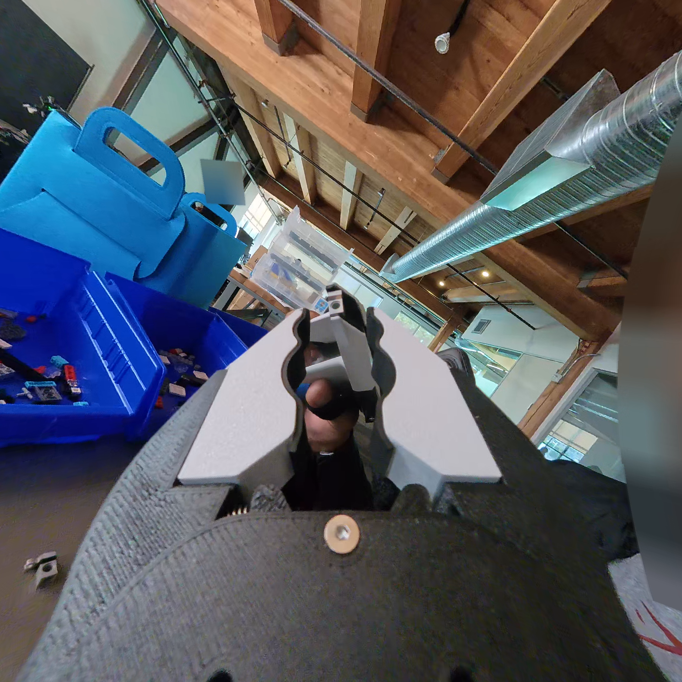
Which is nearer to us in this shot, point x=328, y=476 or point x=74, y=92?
point x=328, y=476
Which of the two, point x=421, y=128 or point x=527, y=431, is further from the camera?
point x=527, y=431
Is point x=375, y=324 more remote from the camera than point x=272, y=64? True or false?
false
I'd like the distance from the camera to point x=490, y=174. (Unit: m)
3.4 m
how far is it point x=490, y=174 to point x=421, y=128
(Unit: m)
1.0 m
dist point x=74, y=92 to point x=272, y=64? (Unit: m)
2.3 m
